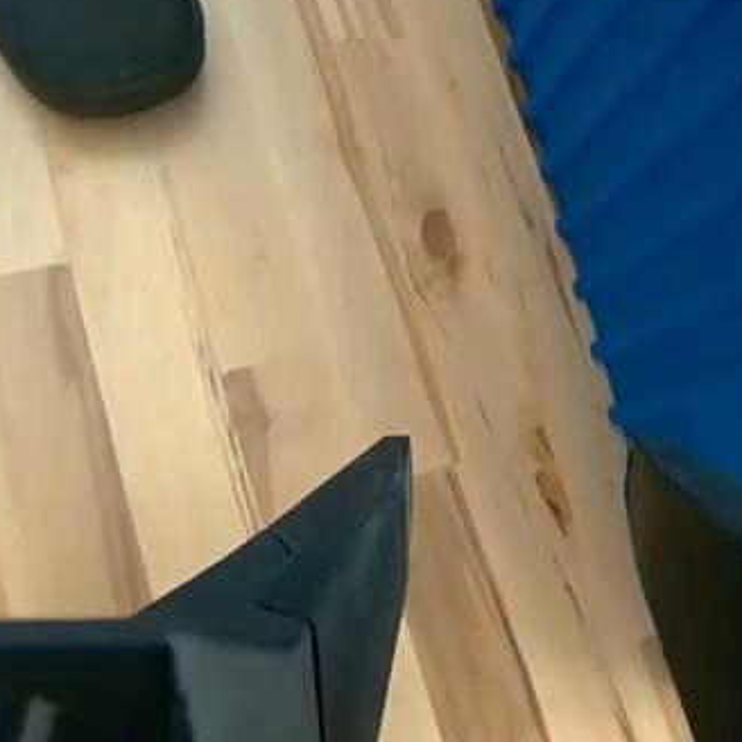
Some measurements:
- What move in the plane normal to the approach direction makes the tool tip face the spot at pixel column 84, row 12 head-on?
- left: 15.7 cm, up: 7.6 cm
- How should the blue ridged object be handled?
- Gently, without crushing its ridges
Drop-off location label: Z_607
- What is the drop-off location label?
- Z_607
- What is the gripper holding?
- Nothing visible
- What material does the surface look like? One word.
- Wood
